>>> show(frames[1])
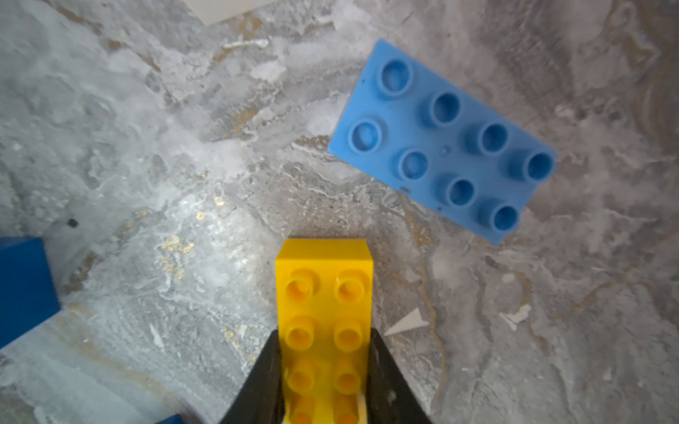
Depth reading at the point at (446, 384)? 11.7 cm.
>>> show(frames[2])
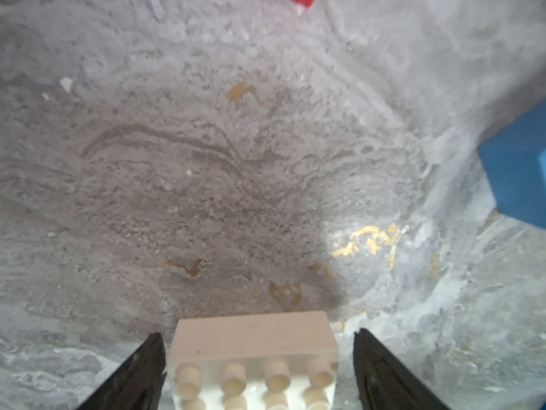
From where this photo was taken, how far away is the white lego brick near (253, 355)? 7.8 cm.
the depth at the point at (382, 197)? 9.1 cm.
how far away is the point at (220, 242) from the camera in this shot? 8.8 cm.
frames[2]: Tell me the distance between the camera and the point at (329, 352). 8.1 cm.
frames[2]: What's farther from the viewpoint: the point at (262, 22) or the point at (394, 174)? The point at (394, 174).
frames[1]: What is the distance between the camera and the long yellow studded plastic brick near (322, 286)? 7.8 cm.
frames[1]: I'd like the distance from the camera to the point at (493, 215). 7.3 cm.
